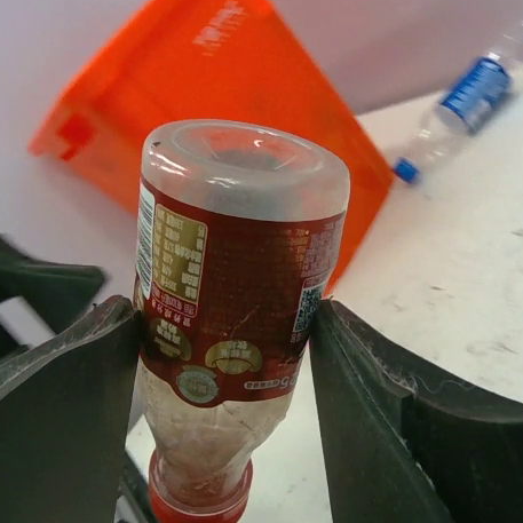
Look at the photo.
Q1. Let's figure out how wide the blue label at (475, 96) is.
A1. 79 mm

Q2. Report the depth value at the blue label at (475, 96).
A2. 598 mm

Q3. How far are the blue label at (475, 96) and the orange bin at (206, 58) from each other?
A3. 331 mm

